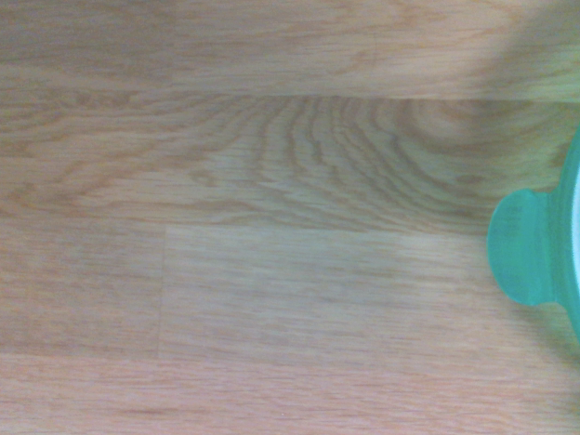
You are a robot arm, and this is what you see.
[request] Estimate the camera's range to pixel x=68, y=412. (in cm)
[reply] Close to 20.9 cm.
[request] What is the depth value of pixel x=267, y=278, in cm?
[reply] It's roughly 21.1 cm from the lens.
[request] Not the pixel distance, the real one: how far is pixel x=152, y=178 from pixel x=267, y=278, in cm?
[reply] 5.8 cm or so.
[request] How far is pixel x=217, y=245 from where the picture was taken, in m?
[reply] The depth is 0.212 m.
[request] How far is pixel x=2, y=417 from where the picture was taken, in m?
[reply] The depth is 0.210 m.
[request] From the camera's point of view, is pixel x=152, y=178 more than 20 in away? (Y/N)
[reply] N
